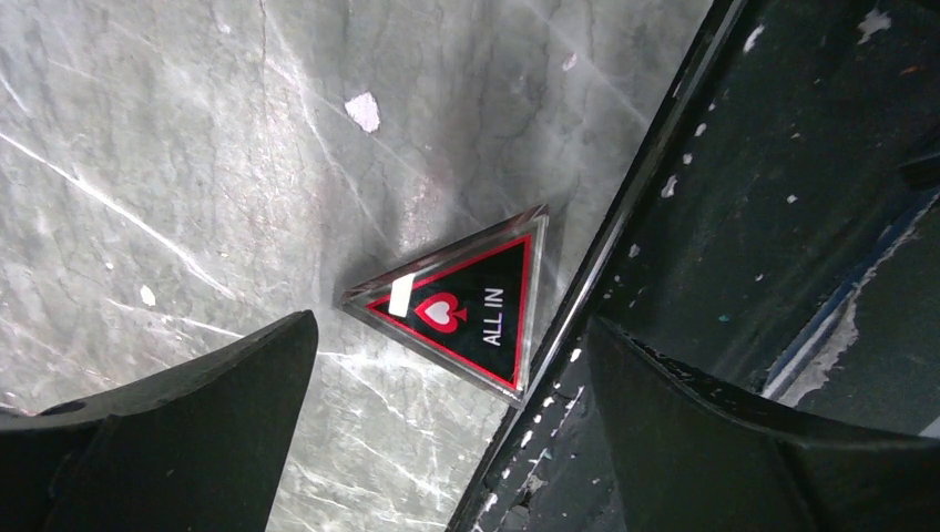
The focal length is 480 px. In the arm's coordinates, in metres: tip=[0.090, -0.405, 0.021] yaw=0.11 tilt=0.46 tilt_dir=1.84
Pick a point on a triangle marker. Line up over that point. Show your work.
Triangle marker: pixel (451, 304)
Where the gripper would land: (449, 324)
Error right in the image ≈ 0.001 m
Error up in the image ≈ 0.008 m
Image right, in the arm's axes = (cos(yaw), sin(yaw)) = (cos(0.11), sin(0.11)) = (0.994, 0.110)
Image up, in the arm's axes = (-sin(yaw), cos(yaw)) = (-0.110, 0.994)
Move = error right × image right + error up × image up = 0.001 × (0.994, 0.110) + 0.008 × (-0.110, 0.994) = (0.000, 0.008) m
New position = tip + move = (0.090, -0.405) + (0.000, 0.008) = (0.090, -0.397) m
Distance to move = √(0.000² + 0.008²) = 0.008 m
Lined up before moving (within 0.02 m)? 0.008 < 0.02, so yes
